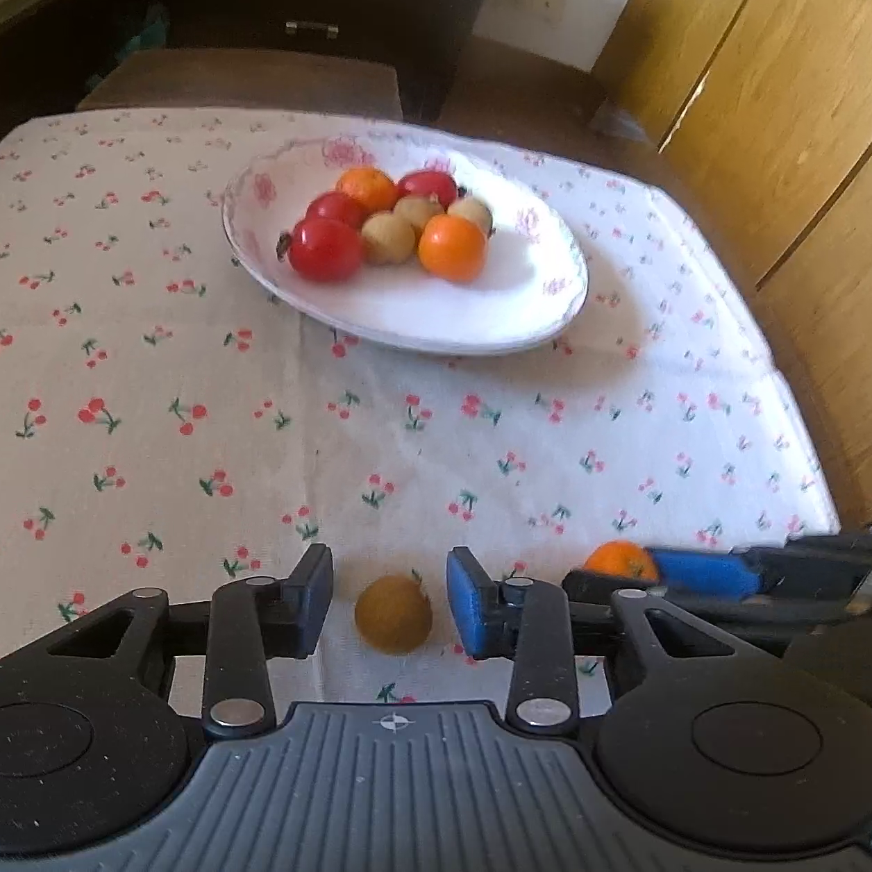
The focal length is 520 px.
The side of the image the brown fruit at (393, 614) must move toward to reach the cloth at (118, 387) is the left.
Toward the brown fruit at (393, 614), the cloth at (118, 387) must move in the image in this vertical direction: down.
